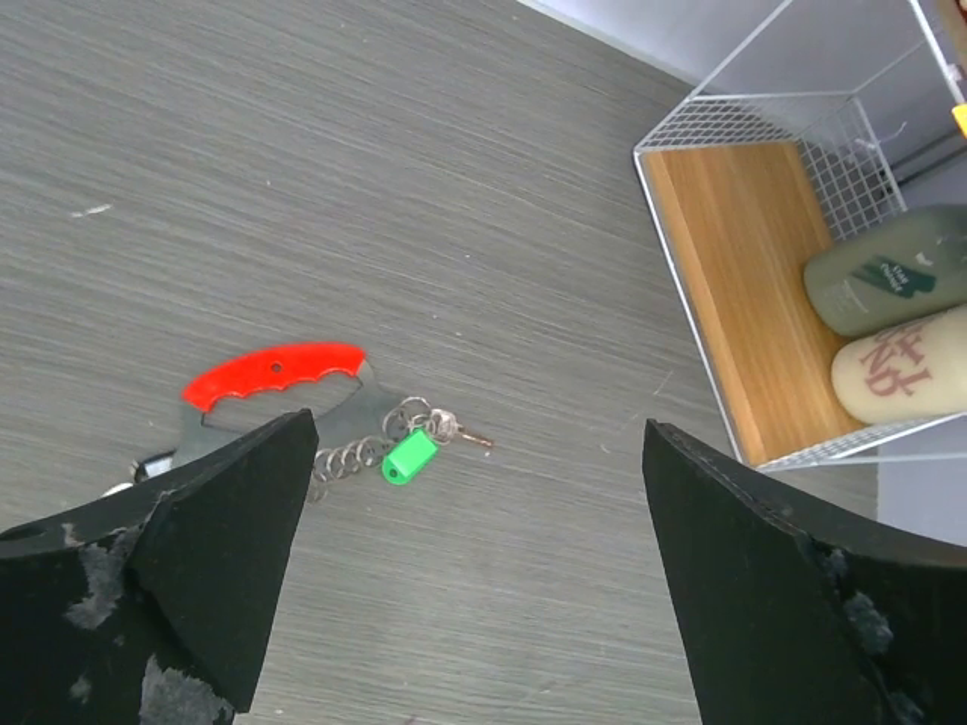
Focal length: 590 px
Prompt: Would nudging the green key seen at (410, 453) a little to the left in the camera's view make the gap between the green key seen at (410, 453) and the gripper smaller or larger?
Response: Larger.

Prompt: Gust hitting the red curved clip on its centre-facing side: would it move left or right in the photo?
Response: Left.

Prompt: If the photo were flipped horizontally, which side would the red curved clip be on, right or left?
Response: Right.

